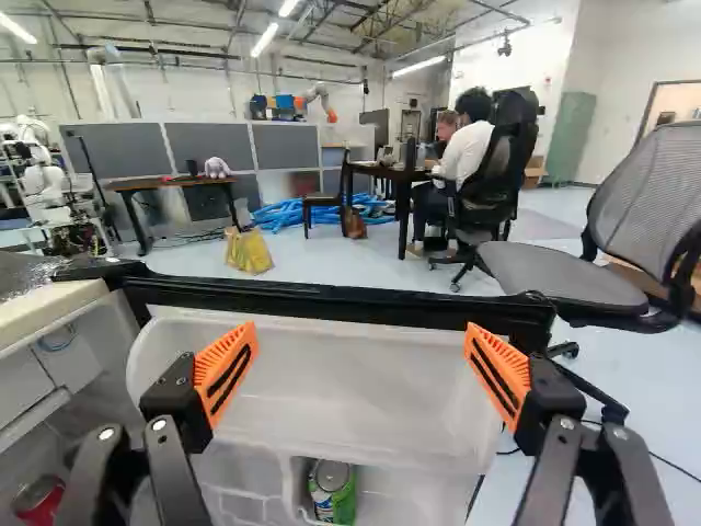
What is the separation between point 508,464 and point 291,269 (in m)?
1.856

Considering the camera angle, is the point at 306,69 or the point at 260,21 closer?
the point at 260,21

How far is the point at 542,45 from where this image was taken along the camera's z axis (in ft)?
17.027

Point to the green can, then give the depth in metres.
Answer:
(334,494), 0.317 metres

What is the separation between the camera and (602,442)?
0.099m

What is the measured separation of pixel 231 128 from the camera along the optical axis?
2.990 metres

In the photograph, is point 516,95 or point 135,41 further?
point 135,41

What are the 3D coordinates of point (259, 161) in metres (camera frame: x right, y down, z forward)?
(-1.276, -1.395, 3.253)

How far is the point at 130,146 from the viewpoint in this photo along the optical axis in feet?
8.649

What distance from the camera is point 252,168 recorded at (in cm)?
324.6

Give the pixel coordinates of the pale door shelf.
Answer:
(257, 483)

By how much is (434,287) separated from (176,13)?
8320mm

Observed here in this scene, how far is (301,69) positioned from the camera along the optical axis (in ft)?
23.340

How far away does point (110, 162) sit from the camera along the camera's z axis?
2.606 meters

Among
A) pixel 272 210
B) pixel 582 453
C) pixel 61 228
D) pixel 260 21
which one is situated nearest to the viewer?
pixel 582 453

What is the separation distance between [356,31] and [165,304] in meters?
9.557

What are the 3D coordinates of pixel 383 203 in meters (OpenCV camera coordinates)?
(0.320, -0.989, 3.688)

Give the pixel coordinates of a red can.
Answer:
(39, 499)

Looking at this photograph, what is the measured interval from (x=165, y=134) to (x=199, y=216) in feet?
2.975

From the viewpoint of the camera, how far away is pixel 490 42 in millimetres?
6007
